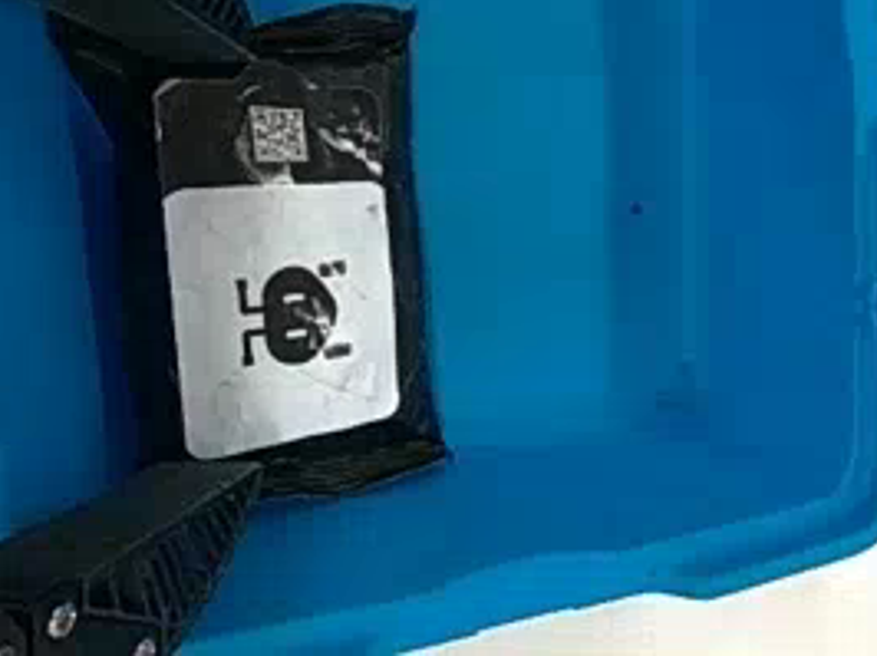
<question>How much jaw opening does the white label at 275,248 require?
(a) 2.2 inches
(b) 3.6 inches
(c) 6.0 inches</question>
<answer>(a)</answer>
<question>Checking: how far is the black packet from my camera right now?
(a) 9.9 inches
(b) 3.4 inches
(c) 4.9 inches
(d) 7.0 inches</question>
<answer>(d)</answer>
